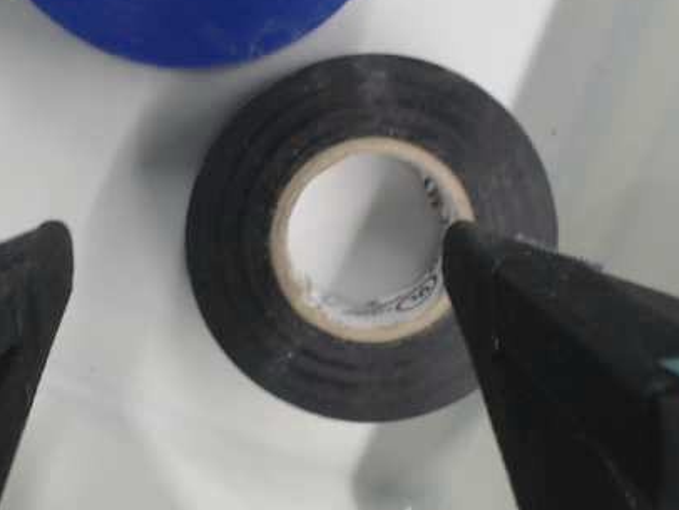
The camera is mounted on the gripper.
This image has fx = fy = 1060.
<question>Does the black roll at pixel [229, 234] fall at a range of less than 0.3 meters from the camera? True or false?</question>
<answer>True</answer>
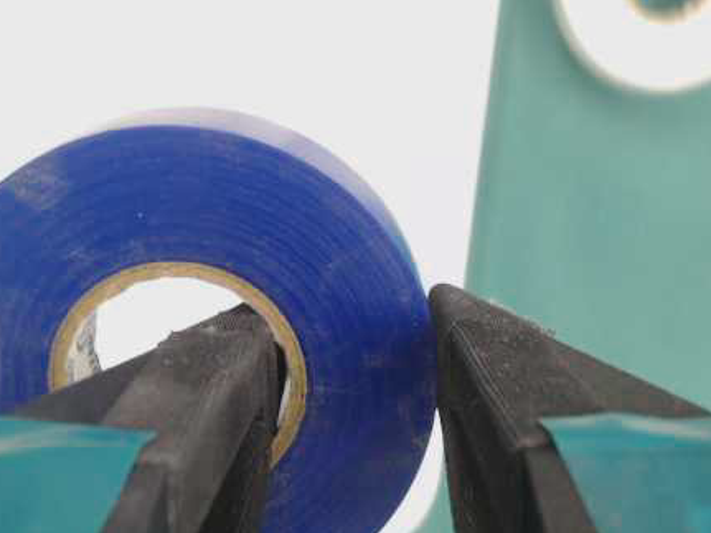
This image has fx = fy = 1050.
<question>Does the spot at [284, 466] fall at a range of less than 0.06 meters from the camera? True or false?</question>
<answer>False</answer>
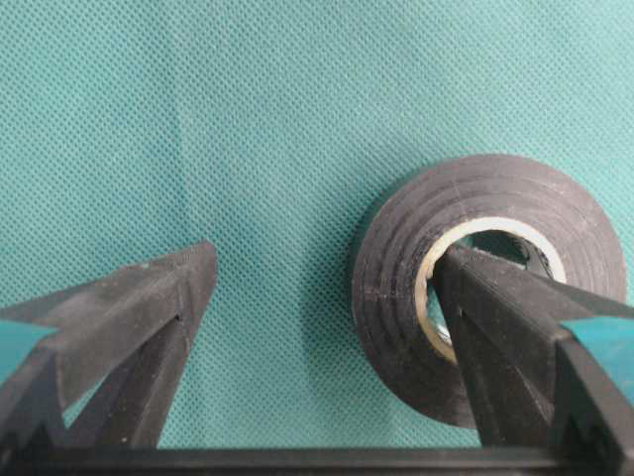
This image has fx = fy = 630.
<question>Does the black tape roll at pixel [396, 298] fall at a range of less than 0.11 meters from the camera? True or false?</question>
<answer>False</answer>
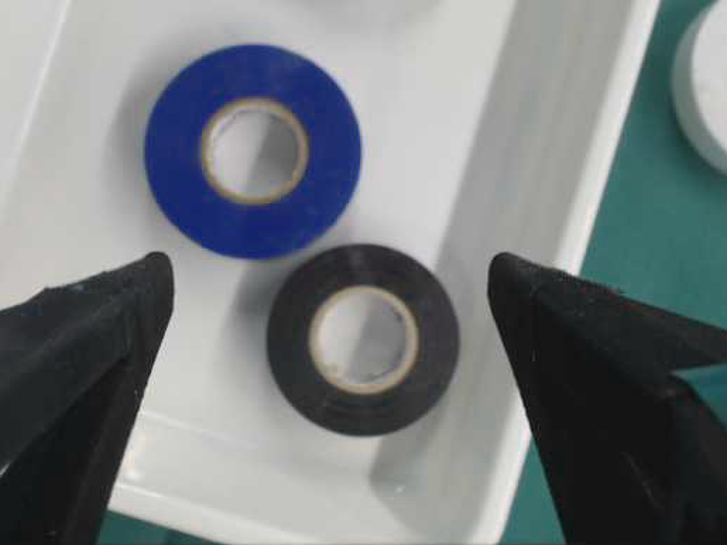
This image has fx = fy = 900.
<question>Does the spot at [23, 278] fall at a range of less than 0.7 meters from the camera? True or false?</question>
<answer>True</answer>
